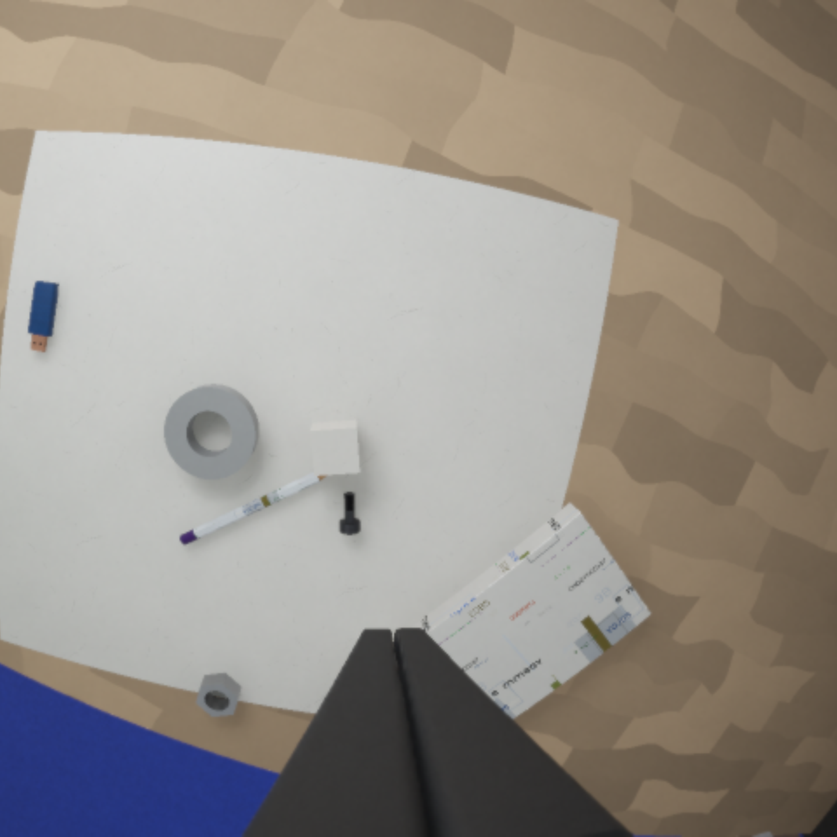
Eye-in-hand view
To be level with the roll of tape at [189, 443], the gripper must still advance 285 mm.
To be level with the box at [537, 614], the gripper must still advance 281 mm.
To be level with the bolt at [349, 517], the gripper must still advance 292 mm.
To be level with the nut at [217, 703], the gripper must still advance 297 mm.
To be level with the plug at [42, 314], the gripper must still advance 291 mm.
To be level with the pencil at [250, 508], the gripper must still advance 296 mm.
